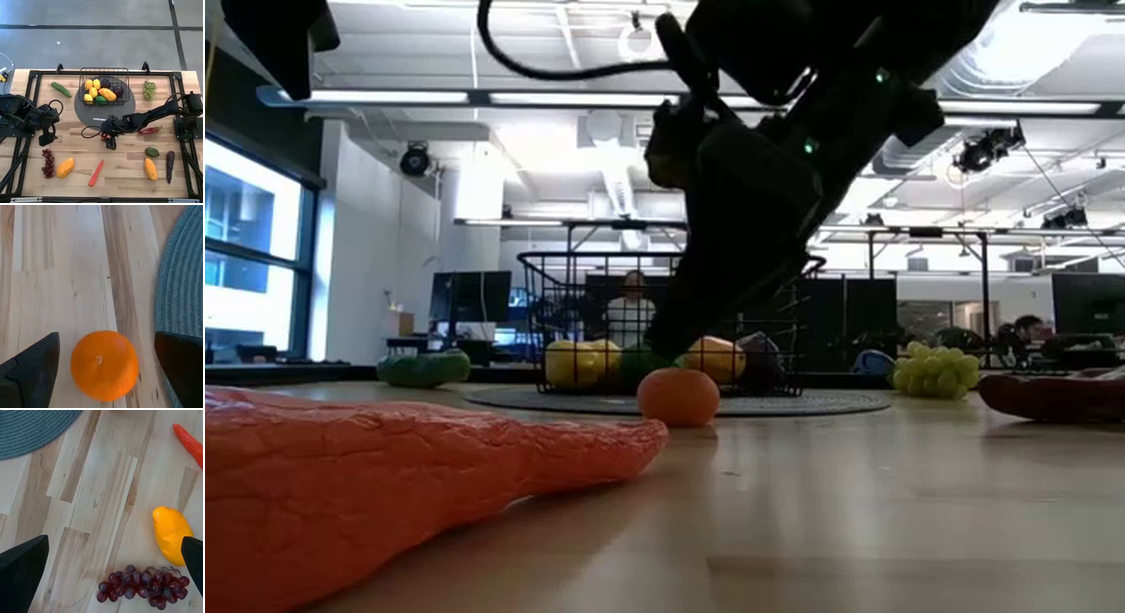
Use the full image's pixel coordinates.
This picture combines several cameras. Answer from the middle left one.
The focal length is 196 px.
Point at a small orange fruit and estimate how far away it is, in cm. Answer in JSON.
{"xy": [104, 365], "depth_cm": 11.4}
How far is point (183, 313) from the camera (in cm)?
14.9
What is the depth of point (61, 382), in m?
0.143
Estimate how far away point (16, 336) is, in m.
0.158
